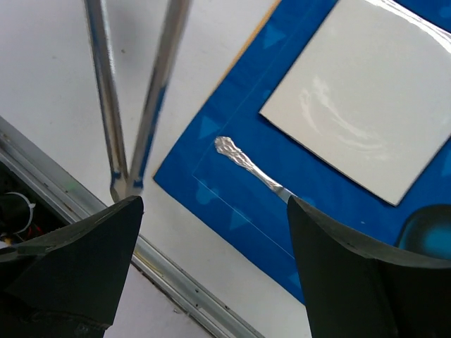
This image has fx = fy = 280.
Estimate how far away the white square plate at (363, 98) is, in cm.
34.3
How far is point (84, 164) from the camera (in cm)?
43.6
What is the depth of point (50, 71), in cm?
44.3
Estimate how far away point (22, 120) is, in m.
0.45
